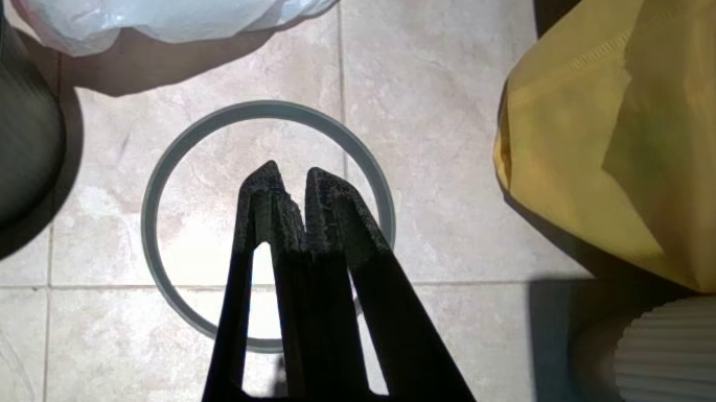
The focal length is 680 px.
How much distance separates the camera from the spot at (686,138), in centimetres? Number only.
46.1
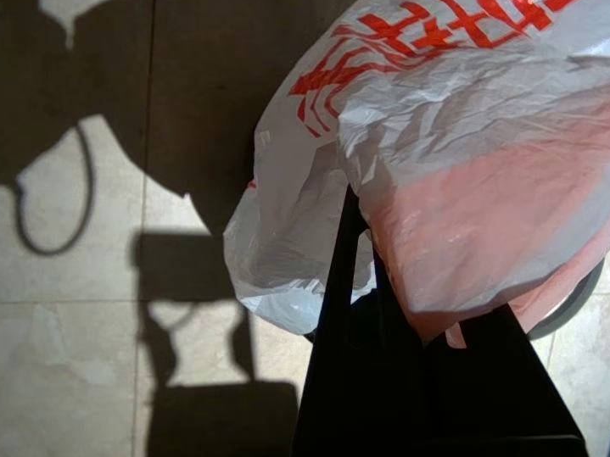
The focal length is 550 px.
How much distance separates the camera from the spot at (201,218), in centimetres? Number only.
65.5
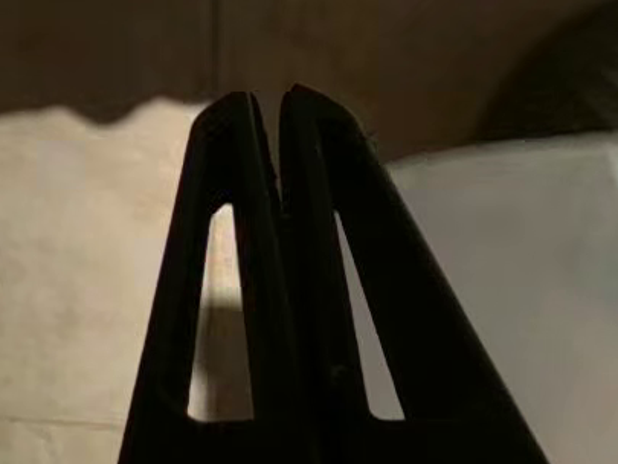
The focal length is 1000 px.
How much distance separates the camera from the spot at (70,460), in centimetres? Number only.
54.9
